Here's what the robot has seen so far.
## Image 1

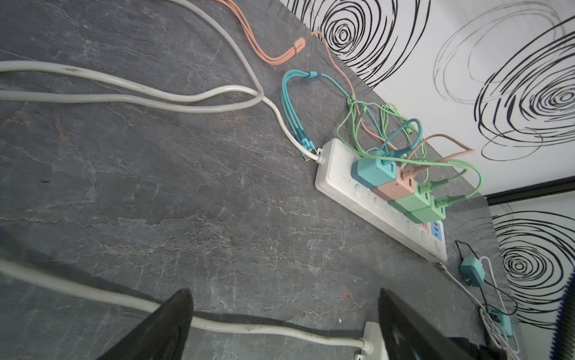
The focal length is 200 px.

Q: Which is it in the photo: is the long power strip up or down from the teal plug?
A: up
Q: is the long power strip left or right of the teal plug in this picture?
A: left
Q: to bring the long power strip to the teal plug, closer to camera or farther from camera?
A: farther
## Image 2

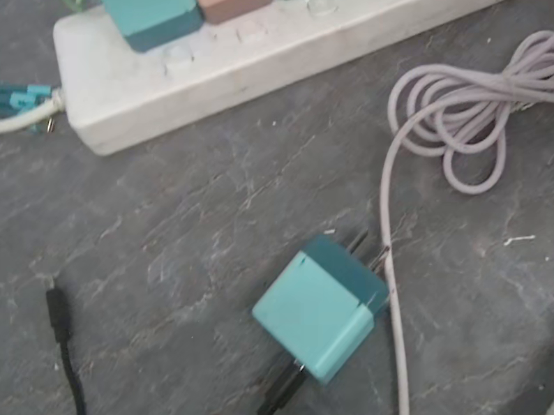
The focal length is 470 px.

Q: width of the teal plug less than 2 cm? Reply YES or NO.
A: NO
